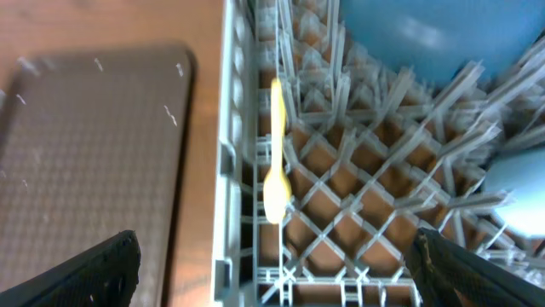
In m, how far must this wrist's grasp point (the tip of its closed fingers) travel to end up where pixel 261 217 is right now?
0.211

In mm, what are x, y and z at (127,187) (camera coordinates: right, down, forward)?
(-181, 44, 350)

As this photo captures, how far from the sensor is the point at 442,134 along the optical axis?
295 millimetres

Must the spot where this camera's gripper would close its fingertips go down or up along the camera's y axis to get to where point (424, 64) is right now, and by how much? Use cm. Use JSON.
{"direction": "up", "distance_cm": 11.6}

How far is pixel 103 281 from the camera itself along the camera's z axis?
3.04 inches

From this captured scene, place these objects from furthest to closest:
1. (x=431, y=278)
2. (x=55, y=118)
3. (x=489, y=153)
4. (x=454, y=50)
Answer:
(x=55, y=118)
(x=489, y=153)
(x=454, y=50)
(x=431, y=278)

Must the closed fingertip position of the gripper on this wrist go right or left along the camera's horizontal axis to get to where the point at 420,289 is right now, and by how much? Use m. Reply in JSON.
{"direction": "right", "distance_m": 0.050}

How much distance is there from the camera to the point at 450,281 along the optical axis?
0.076 meters

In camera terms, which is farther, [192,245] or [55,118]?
[55,118]

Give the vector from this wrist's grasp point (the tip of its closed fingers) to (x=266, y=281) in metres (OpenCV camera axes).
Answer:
(-0.003, 0.097, 0.185)

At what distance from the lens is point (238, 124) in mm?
266

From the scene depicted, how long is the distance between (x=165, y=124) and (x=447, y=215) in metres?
0.343

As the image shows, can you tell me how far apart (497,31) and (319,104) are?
6.68 inches

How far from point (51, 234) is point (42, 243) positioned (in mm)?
16

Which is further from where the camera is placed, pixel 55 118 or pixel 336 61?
pixel 55 118

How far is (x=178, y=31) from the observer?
40.7 cm

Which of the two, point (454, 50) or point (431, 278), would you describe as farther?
point (454, 50)

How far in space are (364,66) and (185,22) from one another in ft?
0.879

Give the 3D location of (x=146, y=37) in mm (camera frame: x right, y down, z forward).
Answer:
(-186, -172, 413)

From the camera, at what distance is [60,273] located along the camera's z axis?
0.065 m

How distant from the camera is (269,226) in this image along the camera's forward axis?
12.16 inches

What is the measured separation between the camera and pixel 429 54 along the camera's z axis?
24.7 centimetres

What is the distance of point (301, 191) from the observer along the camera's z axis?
12.34 inches

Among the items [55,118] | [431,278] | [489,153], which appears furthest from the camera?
[55,118]

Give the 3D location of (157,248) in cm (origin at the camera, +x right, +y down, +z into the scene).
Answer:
(-13.1, 11.3, 32.2)

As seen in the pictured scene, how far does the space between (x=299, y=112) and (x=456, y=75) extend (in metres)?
0.159

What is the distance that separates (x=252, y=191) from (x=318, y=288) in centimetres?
12.0
